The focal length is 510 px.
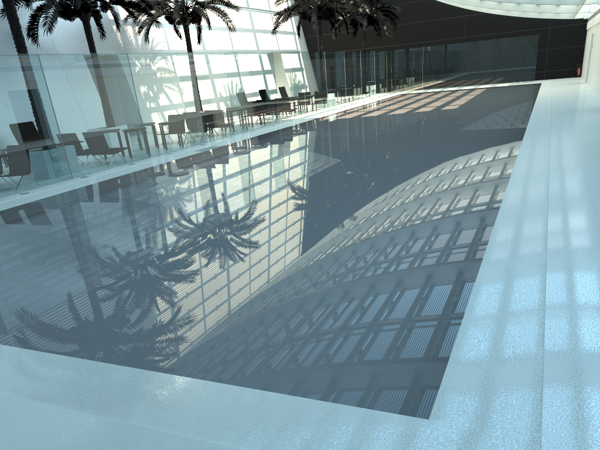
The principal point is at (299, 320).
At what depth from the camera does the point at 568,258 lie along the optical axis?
468 cm

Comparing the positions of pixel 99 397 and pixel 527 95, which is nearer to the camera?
pixel 99 397

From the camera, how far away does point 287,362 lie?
3.52 meters

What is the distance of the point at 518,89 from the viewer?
27229 mm

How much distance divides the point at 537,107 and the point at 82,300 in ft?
59.1

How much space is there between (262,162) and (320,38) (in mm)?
18569

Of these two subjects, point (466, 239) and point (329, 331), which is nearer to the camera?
point (329, 331)

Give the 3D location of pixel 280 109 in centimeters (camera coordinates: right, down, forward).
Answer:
(-79, -876, 2129)

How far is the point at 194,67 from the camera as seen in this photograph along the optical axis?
51.9ft

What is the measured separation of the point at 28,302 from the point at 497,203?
575 centimetres

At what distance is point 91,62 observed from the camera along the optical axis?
40.3 feet

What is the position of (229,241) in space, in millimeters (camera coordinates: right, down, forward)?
(-876, -980, 6338)

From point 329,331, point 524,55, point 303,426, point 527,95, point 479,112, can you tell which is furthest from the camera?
point 524,55

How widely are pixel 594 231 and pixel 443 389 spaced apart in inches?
134

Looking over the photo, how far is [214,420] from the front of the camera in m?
2.96

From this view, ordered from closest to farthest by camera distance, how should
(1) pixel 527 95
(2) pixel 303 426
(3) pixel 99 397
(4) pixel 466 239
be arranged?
(2) pixel 303 426 → (3) pixel 99 397 → (4) pixel 466 239 → (1) pixel 527 95

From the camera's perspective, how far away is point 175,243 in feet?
21.2

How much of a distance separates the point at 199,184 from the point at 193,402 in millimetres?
7752

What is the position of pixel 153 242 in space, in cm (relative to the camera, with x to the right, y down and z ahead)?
(-189, -99, 658)

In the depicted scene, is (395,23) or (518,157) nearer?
(518,157)

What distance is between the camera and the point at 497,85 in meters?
32.5

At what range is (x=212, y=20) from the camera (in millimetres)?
27914

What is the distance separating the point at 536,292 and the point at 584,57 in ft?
115
